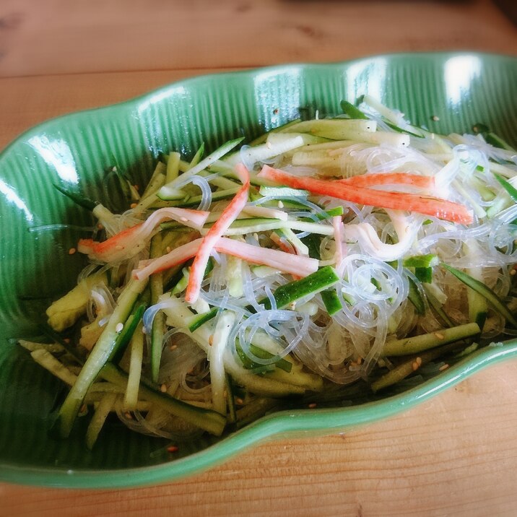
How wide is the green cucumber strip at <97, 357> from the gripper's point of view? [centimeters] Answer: 0.5
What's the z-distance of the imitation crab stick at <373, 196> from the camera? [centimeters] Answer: 20.8
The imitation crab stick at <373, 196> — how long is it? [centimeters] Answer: 6.9
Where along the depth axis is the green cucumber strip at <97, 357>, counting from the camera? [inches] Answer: 7.8
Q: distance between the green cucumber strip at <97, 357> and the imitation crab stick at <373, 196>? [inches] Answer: 3.9
